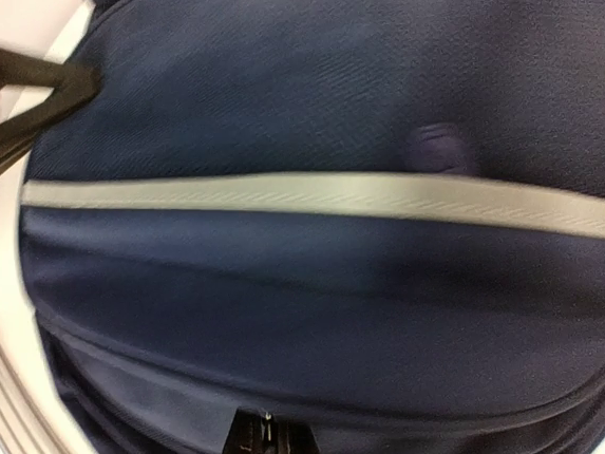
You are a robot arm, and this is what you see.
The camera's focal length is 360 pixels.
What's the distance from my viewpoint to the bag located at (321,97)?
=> 9.8 centimeters
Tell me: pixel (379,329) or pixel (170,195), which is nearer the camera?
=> pixel (379,329)
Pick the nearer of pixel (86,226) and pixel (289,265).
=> pixel (289,265)
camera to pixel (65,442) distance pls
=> 23.5 centimeters
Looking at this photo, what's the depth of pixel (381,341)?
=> 8.4 centimeters
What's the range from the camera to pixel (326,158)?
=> 9.5 centimeters
